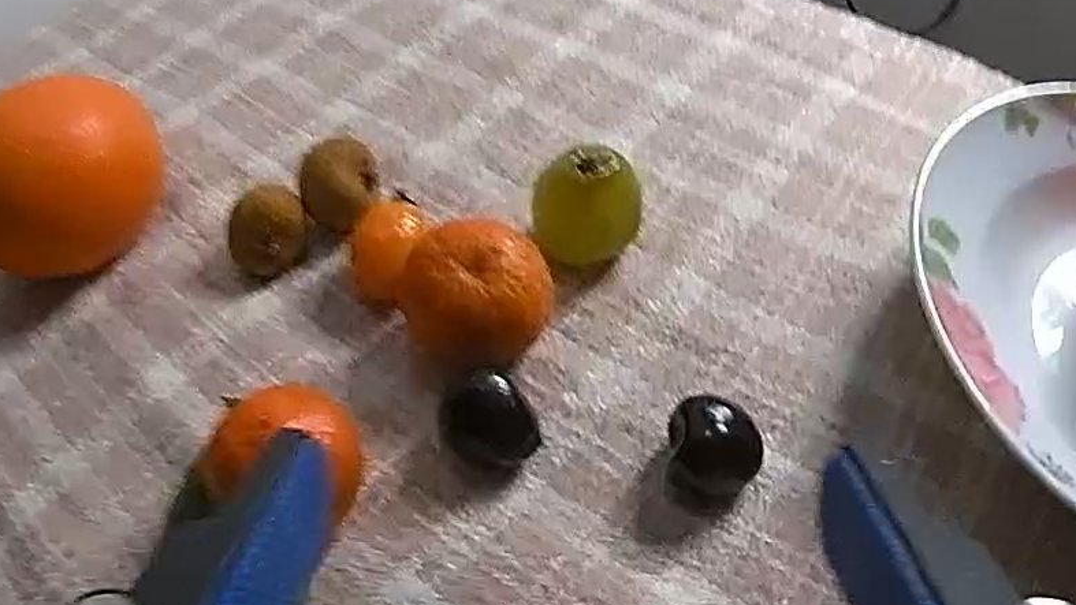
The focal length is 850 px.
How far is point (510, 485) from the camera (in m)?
0.198
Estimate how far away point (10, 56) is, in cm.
34.8
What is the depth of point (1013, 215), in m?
0.234
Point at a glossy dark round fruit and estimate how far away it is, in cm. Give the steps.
Pixel: (488, 418)
Edges: (457, 383), (520, 466)
Apparent span = sqrt((520 - 457)^2 + (466 - 383)^2) = 104 px
Real span: about 2.5 cm
Depth = focal length * real span / apparent span = 850 * 2.5 / 104 = 20.4 cm
